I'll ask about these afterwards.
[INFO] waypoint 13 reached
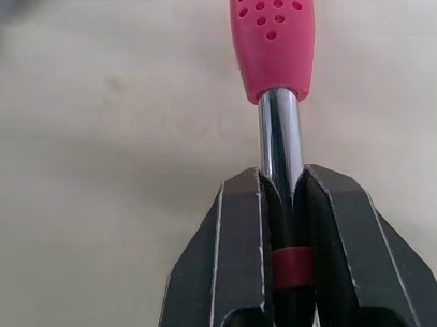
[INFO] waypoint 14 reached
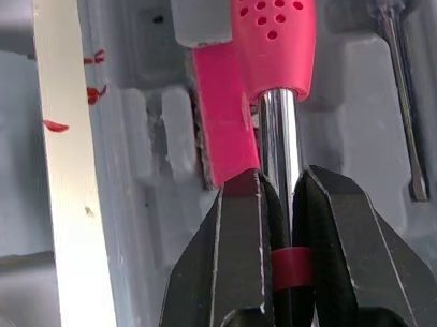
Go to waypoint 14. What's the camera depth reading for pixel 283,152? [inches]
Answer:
Depth: 3.5 inches.
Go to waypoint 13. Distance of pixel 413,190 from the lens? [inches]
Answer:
Close to 5.0 inches.
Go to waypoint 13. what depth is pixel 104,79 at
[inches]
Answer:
Close to 5.7 inches.
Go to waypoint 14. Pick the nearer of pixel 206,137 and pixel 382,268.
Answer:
Pixel 382,268.
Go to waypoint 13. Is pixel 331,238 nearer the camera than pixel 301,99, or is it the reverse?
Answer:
Pixel 331,238 is closest.
